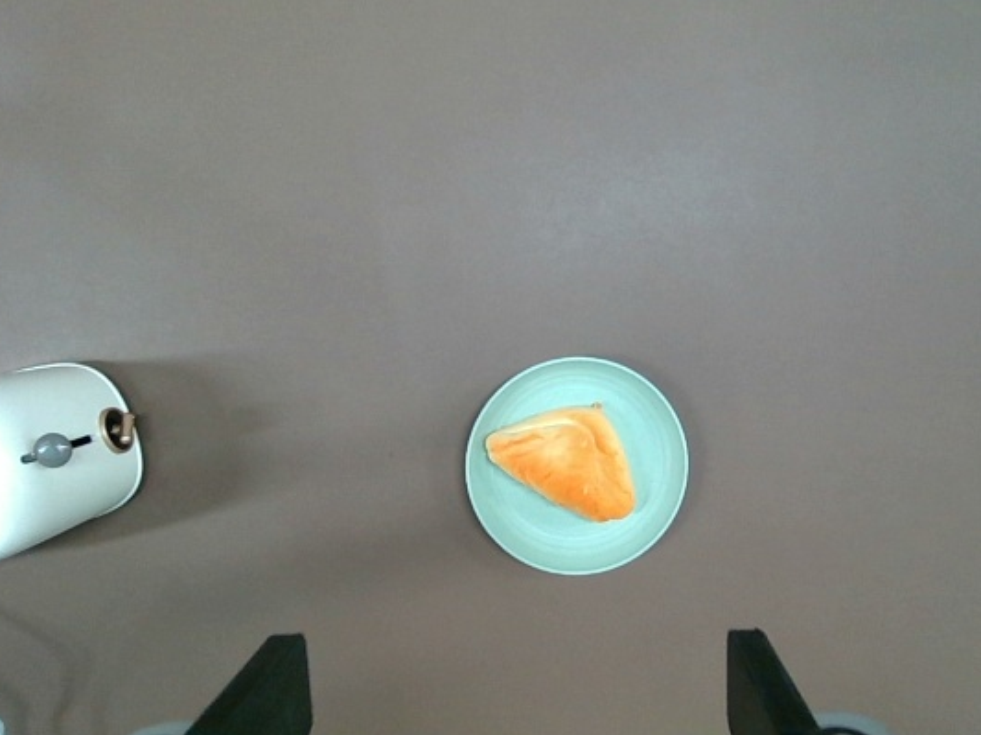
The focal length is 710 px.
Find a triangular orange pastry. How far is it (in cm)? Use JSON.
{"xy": [564, 459], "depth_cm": 61.4}
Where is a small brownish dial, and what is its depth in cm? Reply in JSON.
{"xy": [120, 430], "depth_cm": 59.0}
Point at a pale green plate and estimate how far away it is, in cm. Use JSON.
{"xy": [659, 452], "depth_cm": 65.2}
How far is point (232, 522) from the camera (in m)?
0.644
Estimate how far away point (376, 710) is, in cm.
67.2
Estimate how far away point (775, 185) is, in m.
0.639
